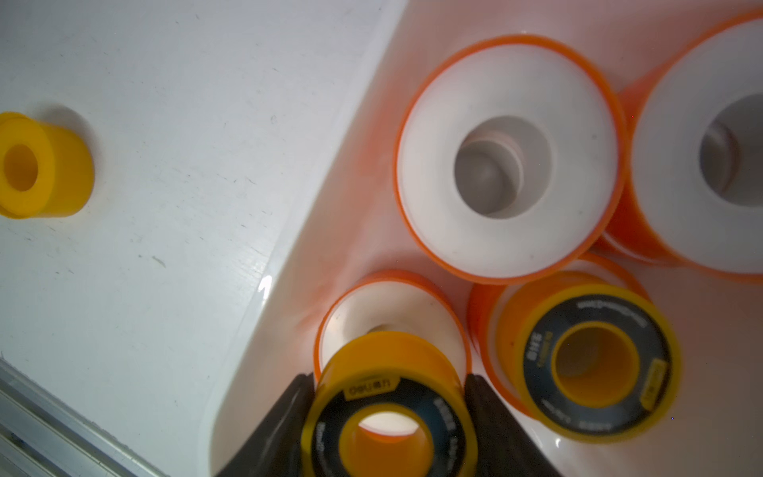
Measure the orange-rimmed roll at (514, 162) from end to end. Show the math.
Physical size ≈ 7.1 cm
Edges: (413, 101), (608, 220)
Size in the image = √((608 − 413)² + (220 − 101)²) = 228 px
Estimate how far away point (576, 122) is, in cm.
8.3
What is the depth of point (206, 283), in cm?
16.1
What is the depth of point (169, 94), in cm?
15.6
